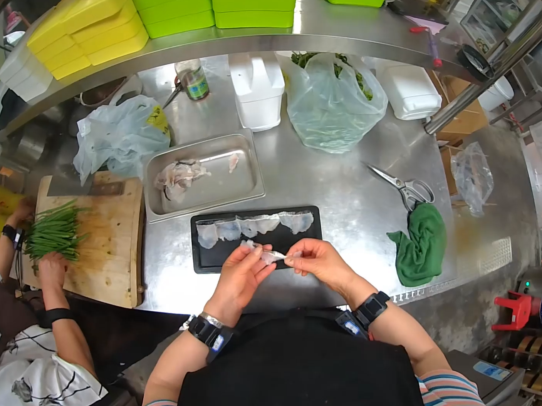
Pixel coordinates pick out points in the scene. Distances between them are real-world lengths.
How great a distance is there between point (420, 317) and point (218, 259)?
1406 mm

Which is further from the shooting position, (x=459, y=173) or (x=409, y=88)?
(x=459, y=173)

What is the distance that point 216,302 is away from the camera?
364 millimetres

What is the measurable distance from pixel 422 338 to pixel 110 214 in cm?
70.2

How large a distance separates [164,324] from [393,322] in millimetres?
576

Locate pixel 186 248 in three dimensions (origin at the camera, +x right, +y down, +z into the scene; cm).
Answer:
(-19.1, 10.2, 50.6)

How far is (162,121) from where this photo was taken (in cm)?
51.6

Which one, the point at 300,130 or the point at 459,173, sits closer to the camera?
the point at 300,130

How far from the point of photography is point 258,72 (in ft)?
1.18

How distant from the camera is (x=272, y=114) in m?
0.52

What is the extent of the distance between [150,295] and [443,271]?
2.439 ft

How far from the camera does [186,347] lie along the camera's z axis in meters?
0.31

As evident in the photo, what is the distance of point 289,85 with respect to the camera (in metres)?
0.50

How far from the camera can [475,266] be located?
3.784ft

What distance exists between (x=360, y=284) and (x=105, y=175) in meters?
0.63

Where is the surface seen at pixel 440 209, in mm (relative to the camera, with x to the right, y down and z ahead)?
(458, 15, 523)

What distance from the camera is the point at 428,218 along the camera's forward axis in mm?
500

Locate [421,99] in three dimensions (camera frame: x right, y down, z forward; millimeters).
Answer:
(386, -275, 483)

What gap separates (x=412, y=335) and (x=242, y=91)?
50.5 centimetres

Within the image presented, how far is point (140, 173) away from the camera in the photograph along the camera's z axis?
0.49 metres
